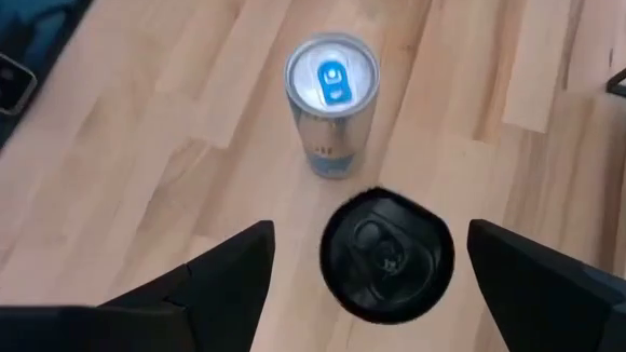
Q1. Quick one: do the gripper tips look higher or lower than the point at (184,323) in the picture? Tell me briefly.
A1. The gripper tips are higher in the picture.

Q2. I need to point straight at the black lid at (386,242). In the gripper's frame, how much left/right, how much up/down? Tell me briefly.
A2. Go 0.7 centimeters right and 2.1 centimeters down.

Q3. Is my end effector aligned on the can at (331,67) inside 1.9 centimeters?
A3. No.

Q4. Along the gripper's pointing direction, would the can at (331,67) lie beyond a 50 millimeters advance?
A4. Yes.

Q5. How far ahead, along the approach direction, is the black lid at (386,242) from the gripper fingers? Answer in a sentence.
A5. The gripper's remaining advance to be level with the black lid at (386,242) is 2.7 centimeters.

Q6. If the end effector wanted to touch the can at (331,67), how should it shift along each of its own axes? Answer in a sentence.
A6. Move the gripper 1.7 centimeters left, 4.3 centimeters up and 10.0 centimeters forward.

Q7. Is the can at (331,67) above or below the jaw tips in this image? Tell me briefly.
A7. The can at (331,67) appears above the jaw tips in the image.

